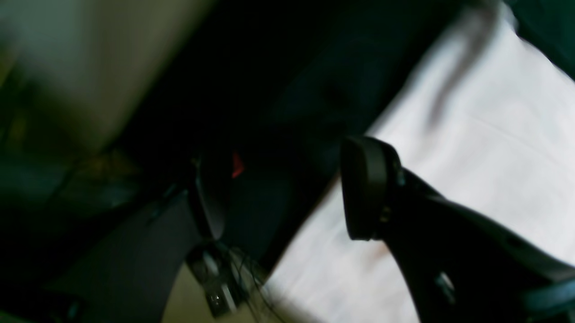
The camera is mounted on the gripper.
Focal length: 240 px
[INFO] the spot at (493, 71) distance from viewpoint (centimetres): 25.7
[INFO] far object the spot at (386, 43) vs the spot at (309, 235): spot at (386, 43)
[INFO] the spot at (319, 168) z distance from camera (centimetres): 22.8
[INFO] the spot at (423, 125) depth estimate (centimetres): 23.9
